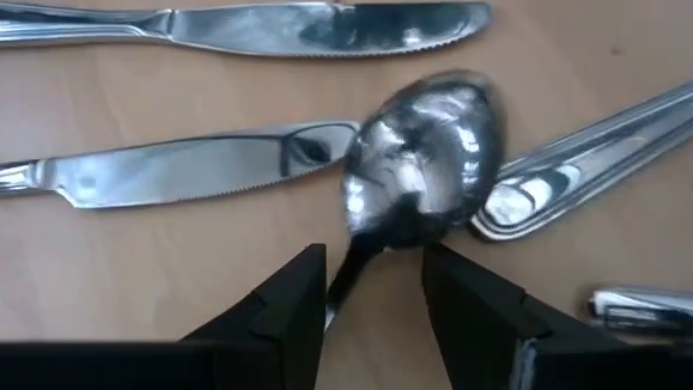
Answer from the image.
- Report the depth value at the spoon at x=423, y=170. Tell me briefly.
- 0.100 metres.
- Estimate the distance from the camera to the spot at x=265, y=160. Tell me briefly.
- Approximately 0.125 metres.
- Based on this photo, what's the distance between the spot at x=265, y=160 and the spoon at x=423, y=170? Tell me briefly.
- It's about 0.053 metres.
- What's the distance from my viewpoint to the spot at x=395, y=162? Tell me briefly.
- I'd say 0.102 metres.
